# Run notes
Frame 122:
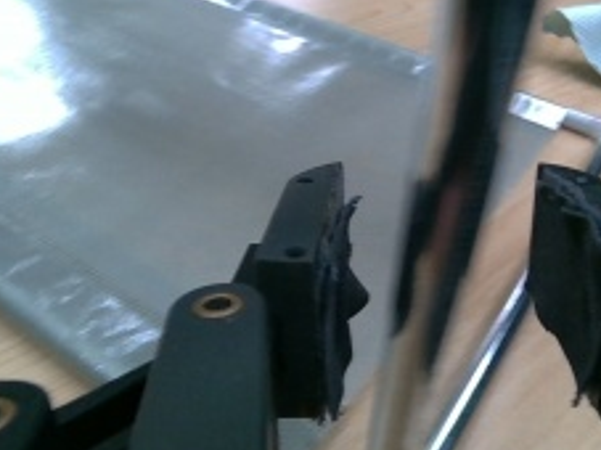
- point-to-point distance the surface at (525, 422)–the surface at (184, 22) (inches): 12.7
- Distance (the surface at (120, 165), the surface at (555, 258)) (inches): 8.3
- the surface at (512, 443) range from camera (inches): 6.5
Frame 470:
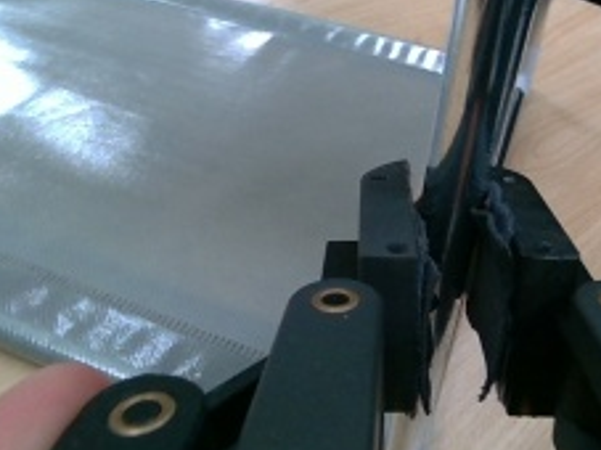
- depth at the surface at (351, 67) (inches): 13.2
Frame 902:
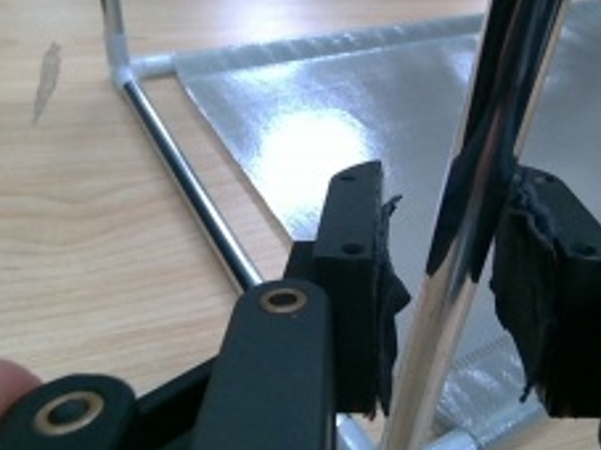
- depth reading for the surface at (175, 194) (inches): 10.0
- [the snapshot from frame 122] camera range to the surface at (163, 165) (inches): 10.4
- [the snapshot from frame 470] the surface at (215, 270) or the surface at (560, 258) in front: surface at (560, 258)
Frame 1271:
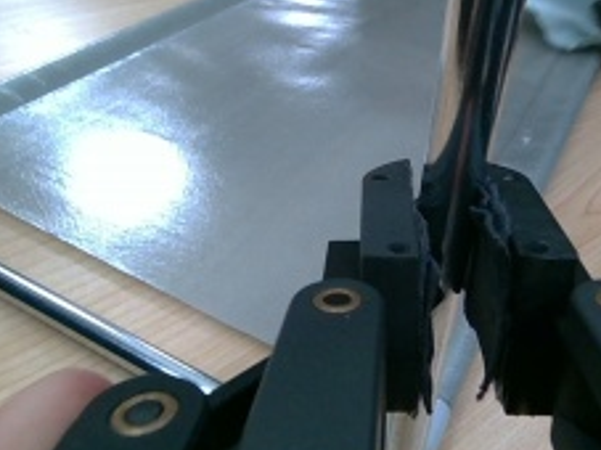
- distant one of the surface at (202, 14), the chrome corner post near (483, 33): surface at (202, 14)
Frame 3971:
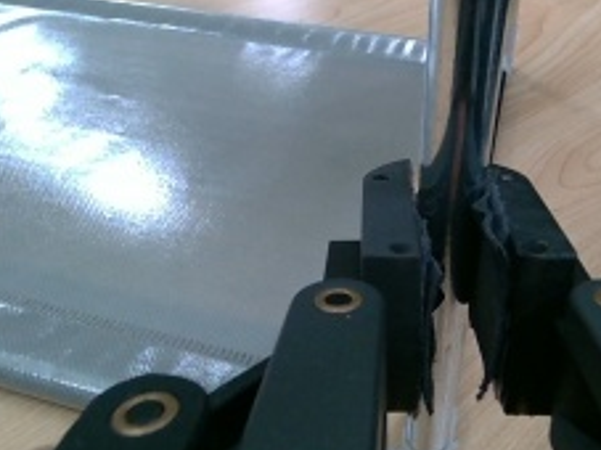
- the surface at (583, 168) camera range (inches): 9.7
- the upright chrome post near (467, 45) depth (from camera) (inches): 2.9
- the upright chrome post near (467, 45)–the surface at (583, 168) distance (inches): 8.0
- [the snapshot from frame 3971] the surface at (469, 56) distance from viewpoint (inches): 3.0
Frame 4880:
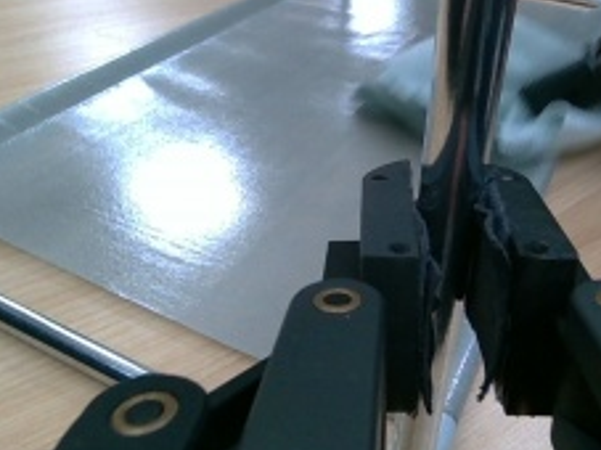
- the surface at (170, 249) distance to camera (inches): 9.5
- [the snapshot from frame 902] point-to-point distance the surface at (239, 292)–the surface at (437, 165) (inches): 4.9
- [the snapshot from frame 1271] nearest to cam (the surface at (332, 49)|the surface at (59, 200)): surface at (59, 200)
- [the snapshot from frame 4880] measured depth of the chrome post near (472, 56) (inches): 3.0
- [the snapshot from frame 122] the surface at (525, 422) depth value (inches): 6.7
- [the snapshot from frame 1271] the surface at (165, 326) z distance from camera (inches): 8.1
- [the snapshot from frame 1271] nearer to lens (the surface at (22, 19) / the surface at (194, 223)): surface at (194, 223)
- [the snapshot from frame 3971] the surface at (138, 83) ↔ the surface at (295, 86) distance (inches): 3.3
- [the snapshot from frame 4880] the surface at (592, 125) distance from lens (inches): 10.8
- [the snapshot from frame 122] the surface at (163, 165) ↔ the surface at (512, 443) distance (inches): 7.1
